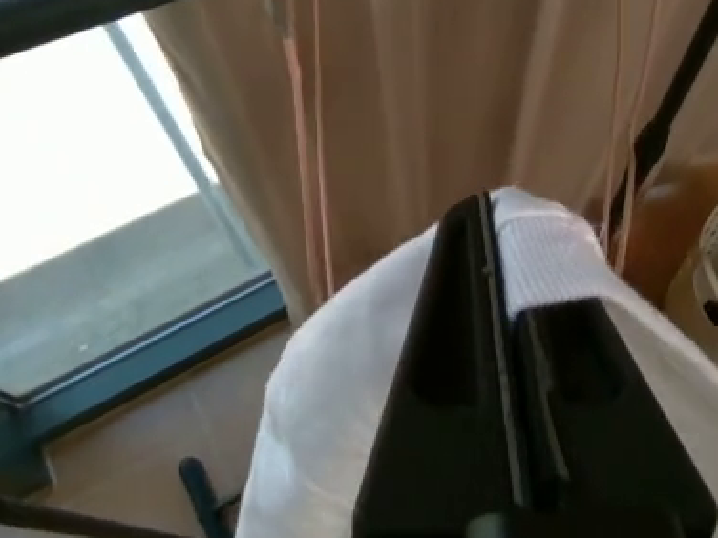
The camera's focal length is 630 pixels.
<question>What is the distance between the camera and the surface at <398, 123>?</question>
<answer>About 75.4 cm</answer>
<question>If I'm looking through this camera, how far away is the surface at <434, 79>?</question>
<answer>About 75.7 cm</answer>
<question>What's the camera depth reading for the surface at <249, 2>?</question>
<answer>About 55.1 cm</answer>
